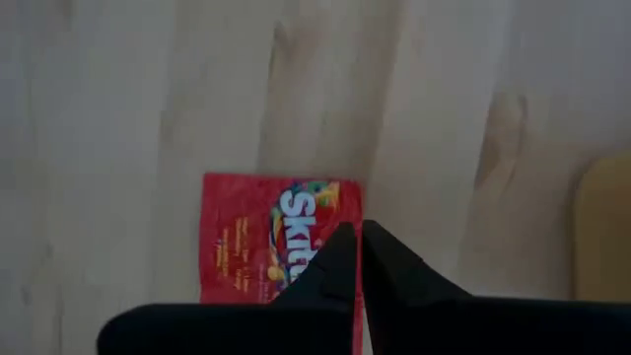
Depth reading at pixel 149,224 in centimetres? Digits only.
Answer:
14.6
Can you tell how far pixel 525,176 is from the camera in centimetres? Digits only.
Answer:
12.6
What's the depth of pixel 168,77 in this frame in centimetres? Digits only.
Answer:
13.8
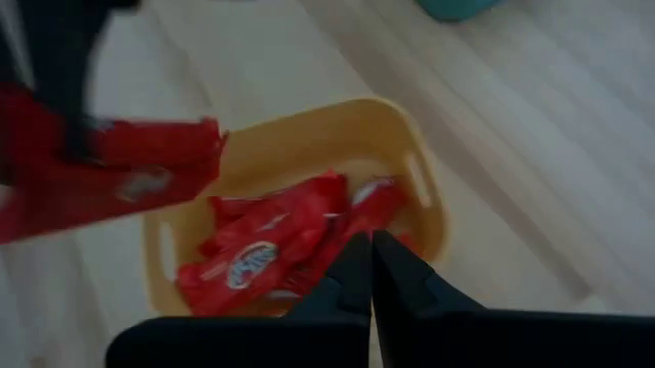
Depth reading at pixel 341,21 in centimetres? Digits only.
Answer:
28.5
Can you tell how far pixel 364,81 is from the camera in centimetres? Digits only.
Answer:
26.2
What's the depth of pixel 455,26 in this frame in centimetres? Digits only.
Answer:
27.2
